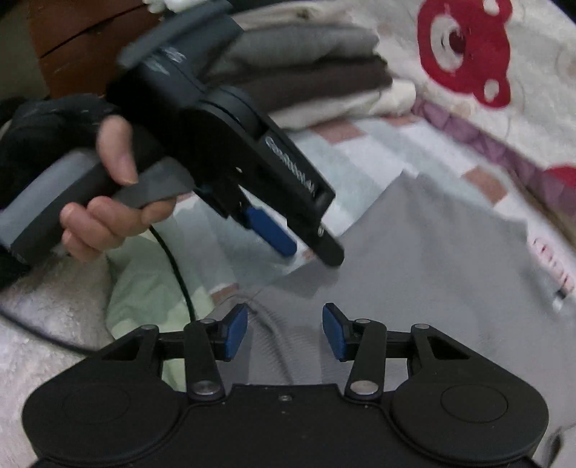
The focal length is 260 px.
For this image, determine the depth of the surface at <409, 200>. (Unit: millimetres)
About 299 millimetres
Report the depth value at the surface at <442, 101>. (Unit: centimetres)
About 37.5 centimetres
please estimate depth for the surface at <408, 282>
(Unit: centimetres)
About 23.6 centimetres
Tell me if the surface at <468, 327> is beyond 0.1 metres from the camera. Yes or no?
Yes
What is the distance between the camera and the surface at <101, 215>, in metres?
About 0.135 metres
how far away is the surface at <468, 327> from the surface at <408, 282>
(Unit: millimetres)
About 77 millimetres
